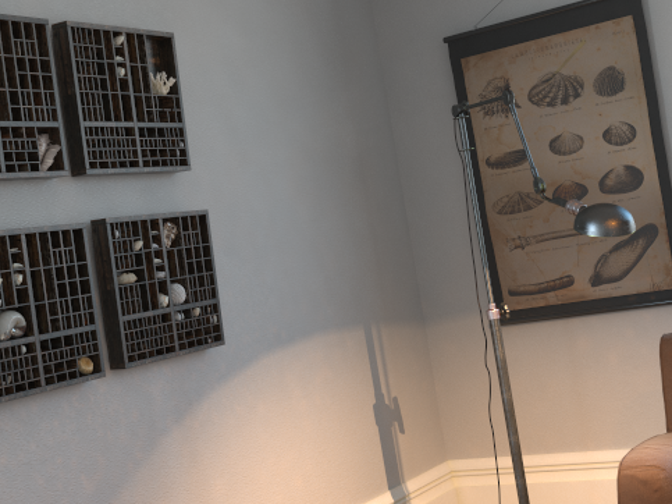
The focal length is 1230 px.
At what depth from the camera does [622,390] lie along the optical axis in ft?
15.1

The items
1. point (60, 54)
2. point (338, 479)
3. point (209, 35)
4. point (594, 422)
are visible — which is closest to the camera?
point (60, 54)

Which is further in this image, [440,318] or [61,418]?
[440,318]

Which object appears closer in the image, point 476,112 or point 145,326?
point 145,326

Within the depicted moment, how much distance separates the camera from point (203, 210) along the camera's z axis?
3713mm

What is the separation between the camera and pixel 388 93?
500cm

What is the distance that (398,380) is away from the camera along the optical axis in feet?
15.6

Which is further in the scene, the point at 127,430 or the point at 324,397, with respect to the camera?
the point at 324,397

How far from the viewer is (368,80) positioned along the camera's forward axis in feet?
16.0

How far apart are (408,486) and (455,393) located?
0.48m

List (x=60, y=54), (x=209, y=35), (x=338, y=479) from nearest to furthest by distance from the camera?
(x=60, y=54) < (x=209, y=35) < (x=338, y=479)

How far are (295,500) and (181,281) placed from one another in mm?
899

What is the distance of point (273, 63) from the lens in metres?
4.32

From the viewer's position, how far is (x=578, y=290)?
15.2ft

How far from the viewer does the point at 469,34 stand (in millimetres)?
4750

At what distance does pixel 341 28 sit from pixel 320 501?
1.81m

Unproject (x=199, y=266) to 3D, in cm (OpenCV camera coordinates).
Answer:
(-41, 4, 369)

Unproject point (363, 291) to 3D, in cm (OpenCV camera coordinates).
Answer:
(10, 15, 462)

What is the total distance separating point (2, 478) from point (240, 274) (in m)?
1.20

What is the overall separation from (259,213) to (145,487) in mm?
1080

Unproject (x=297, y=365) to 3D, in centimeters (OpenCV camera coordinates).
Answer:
(-13, 38, 416)

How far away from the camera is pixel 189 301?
3.61 m

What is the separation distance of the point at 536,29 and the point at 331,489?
185 centimetres
